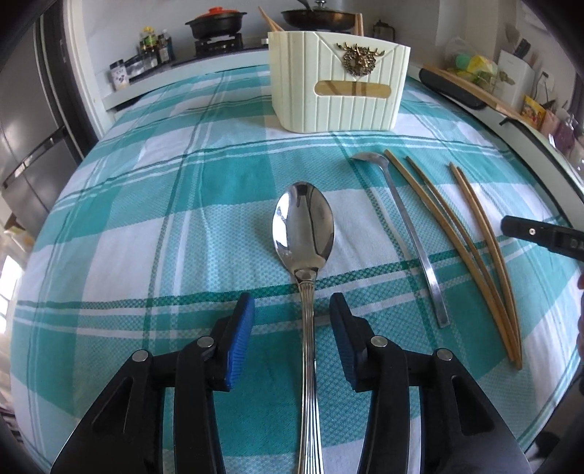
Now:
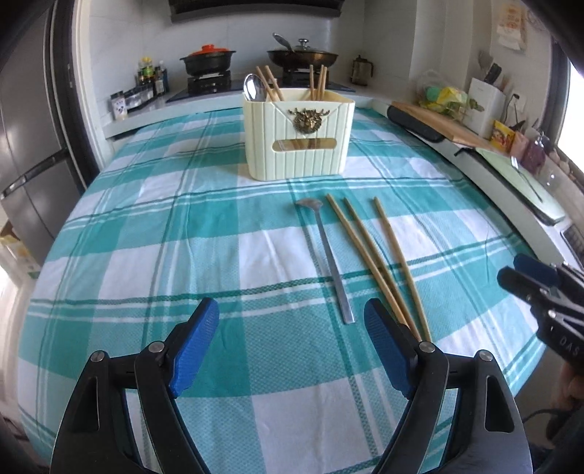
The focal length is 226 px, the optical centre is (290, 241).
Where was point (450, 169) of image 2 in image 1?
[495, 139]
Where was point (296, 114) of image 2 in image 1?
[346, 49]
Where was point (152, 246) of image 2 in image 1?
[152, 221]
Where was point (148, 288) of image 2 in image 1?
[146, 283]
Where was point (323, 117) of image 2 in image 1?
[377, 57]
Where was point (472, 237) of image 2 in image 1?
[532, 215]
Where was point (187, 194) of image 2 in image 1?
[200, 151]
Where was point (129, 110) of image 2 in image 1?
[130, 79]
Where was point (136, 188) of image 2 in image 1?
[135, 151]
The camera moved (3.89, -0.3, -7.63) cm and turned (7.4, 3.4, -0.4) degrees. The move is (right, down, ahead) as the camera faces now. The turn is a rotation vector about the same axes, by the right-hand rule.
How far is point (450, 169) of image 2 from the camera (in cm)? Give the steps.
Match in image 1: (495, 139)
Lens distortion: too large to triangulate
Depth ≈ 41.8 cm
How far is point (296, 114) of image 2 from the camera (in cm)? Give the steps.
Match in image 1: (346, 49)
Lens distortion: too large to triangulate
Depth ≈ 26.4 cm
